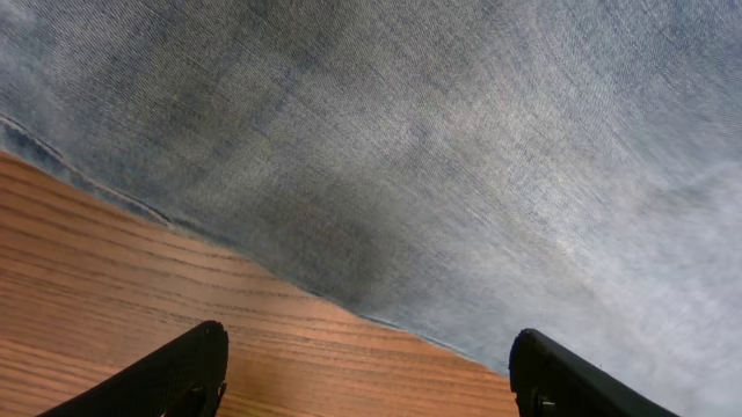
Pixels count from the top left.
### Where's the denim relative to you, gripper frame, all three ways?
37 mm to the right, 24 mm up, 75 mm forward

